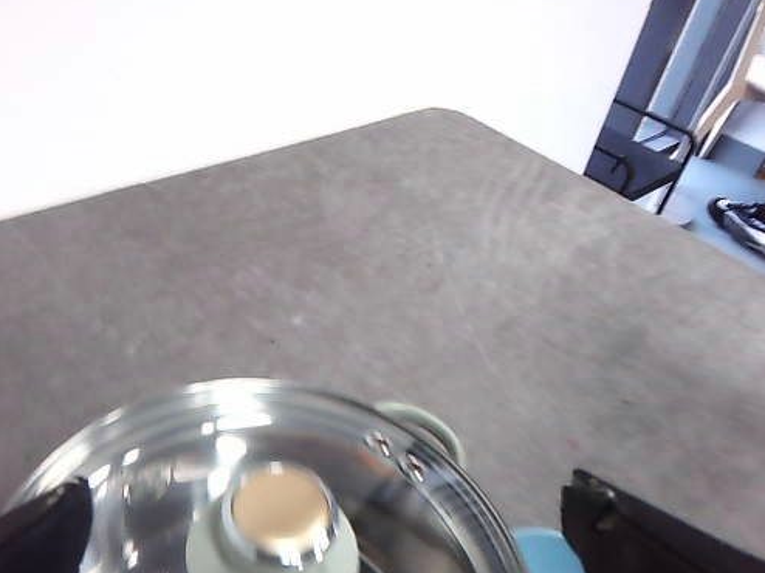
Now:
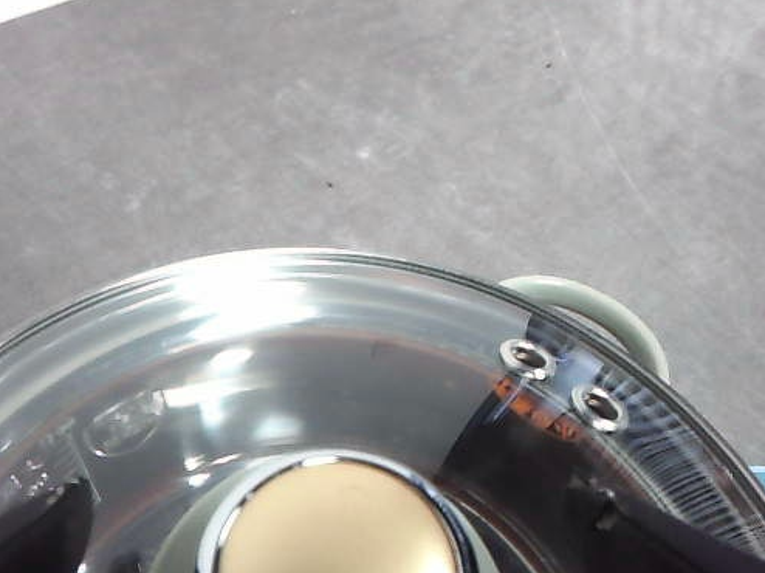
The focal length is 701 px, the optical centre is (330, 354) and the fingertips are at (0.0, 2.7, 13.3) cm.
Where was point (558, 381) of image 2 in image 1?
[393, 453]
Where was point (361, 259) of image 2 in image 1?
[293, 389]
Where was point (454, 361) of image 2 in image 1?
[344, 446]
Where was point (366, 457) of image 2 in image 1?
[297, 472]
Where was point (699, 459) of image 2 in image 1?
[470, 502]
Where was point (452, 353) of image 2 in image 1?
[343, 442]
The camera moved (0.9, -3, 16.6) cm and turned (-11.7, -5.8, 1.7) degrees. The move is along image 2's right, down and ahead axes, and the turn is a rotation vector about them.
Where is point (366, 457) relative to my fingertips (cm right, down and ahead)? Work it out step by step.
Same point in image 1: (297, 472)
Lens distortion: small
Corrected for the turn = (297, 472) rotated by (11.7, 5.8, -1.7) degrees = (370, 328)
Parallax in y = 328 − 457 = -129 px
Pixels from centre = 328 − 354 = -26 px
Depth = (focal length × move down − pixels from centre × move ahead) / parallax = (701 × (-3) − (-26) × 16.6) / (-129) = (-2103 − (-431.6)) / (-129) = -1671.4 / (-129) = 13.0 cm
Right of the camera = (x − centre x) × depth / focal length = (366 − 330) × 13.0 / 701 = 0.7 cm
Down from the camera = (y − centre y) × depth / focal length = (457 − 354) × 13.0 / 701 = 1.9 cm
From the fingertips = (right, down, depth) − fingertips = (0.7, 1.9, 13.0) − (0.0, 2.7, 13.3) = (0.7, -0.8, -0.3) cm
Between the fingers? yes
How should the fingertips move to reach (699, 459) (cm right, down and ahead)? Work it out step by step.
Same point in image 1: (470, 502)
Lens distortion: small
Corrected for the turn = (470, 502) rotated by (11.7, 5.8, -1.7) degrees = (544, 353)
Parallax in x = 544 − 699 = -155 px
Pixels from centre = 544 − 330 = 214 px
Depth = (focal length × move right − pixels from centre × move ahead) / parallax = (701 × 0.9 − 214 × 16.6) / (-155) = (630.9 − 3552.4) / (-155) = -2921.5 / (-155) = 18.8 cm
Right of the camera = (x − centre x) × depth / focal length = (699 − 330) × 18.8 / 701 = 9.9 cm
Down from the camera = (y − centre y) × depth / focal length = (459 − 354) × 18.8 / 701 = 2.8 cm
From the fingertips = (right, down, depth) − fingertips = (9.9, 2.8, 18.8) − (0.0, 2.7, 13.3) = (9.9, 0.1, 5.5) cm
Between the fingers? no
